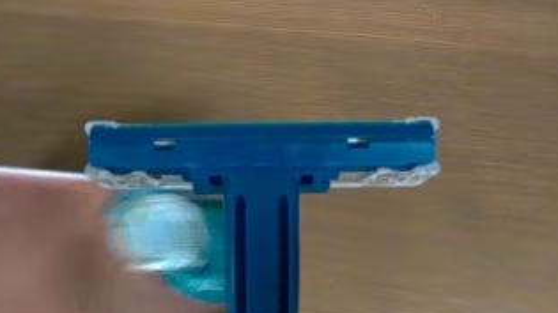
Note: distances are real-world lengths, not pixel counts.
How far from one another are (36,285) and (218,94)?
0.190 m

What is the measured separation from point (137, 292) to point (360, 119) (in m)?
0.200

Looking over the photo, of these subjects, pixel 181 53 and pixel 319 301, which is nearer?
pixel 319 301

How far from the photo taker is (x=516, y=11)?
0.435m

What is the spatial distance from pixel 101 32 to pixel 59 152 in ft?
0.316

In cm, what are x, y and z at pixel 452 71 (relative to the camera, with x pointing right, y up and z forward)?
(12.3, 6.0, 42.6)

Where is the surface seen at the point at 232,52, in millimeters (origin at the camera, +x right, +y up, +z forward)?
(-35, 76, 429)

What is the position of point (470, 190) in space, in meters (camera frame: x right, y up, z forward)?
(0.132, -0.024, 0.407)

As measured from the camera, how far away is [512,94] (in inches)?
16.61

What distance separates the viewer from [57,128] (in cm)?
41.6

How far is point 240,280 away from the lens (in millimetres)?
82

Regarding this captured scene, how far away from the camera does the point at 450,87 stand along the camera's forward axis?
423mm

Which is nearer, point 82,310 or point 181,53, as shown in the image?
point 82,310

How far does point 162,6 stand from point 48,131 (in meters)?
0.126

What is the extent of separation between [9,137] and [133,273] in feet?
0.455

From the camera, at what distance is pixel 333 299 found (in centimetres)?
39.1

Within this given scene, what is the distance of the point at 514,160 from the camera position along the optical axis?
0.412 meters

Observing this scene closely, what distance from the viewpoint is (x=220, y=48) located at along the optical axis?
429 millimetres

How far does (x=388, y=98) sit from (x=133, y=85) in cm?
18.6

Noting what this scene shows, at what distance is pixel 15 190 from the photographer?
1.325ft
